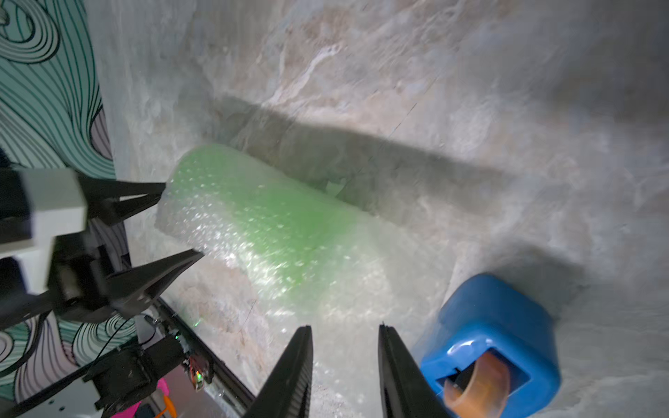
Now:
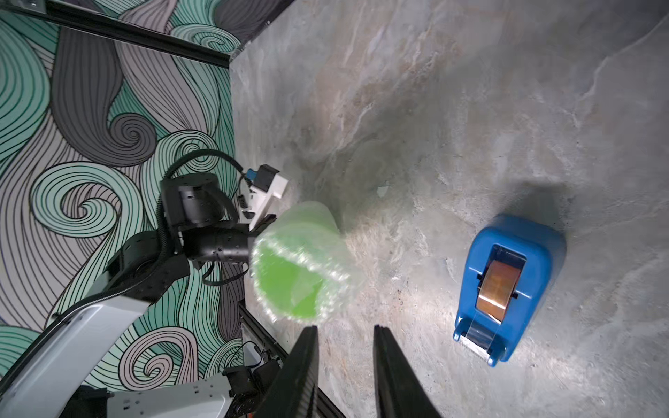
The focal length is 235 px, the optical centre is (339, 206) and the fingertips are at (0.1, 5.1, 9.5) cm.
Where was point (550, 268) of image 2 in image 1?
[553, 393]
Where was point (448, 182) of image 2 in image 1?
[431, 211]
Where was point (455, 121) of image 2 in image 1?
[466, 128]
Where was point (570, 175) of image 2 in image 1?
[595, 260]
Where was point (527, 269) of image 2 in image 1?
[527, 390]
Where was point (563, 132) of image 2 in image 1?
[612, 205]
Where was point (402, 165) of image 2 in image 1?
[370, 165]
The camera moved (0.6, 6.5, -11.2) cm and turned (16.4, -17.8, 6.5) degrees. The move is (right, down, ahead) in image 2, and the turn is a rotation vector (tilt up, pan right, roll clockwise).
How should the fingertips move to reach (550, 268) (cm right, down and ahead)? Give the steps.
In image 1: (553, 393)
Lens distortion: small
Corrected for the turn = (553, 393) rotated by (-16.4, 17.8, -6.5) degrees = (1030, 699)
Parallax in x = 1030 - 550 = 480 px
Pixels from centre = 1030 - 339 = 691 px
Depth = (focal length * move right - pixels from centre * move ahead) / parallax = (235 * 0.6 - 691 * (-11.2)) / 480 = (141 - (-7739.2)) / 480 = 7880.2 / 480 = 16.4 cm
Right of the camera ≈ 14.7 cm
Down from the camera ≈ 4.0 cm
Offset = (right, down, depth) - fingertips = (14.7, 4.0, 16.4) - (0.1, 5.1, 9.5) = (14.6, -1.1, 6.9) cm
If I closed now, would that point be between the fingertips? no
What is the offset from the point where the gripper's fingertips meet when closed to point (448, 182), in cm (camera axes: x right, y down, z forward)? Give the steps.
In image 1: (431, 211)
Lens distortion: small
Corrected for the turn = (431, 211) rotated by (-16.4, 17.8, -6.5) degrees = (543, 271)
Parallax in x = 543 - 448 = 95 px
Pixels from centre = 543 - 339 = 204 px
Depth = (focal length * move right - pixels from centre * move ahead) / parallax = (235 * 0.6 - 204 * (-11.2)) / 95 = (141 - (-2284.8)) / 95 = 2425.8 / 95 = 25.5 cm
Right of the camera = (x - centre x) * depth / focal length = (448 - 339) * 25.5 / 235 = 11.8 cm
Down from the camera = (y - centre y) * depth / focal length = (182 - 206) * 25.5 / 235 = -2.6 cm
Offset = (right, down, depth) - fingertips = (11.8, -2.6, 25.5) - (0.1, 5.1, 9.5) = (11.7, -7.7, 16.0) cm
If I closed now, would that point be between the fingertips? no
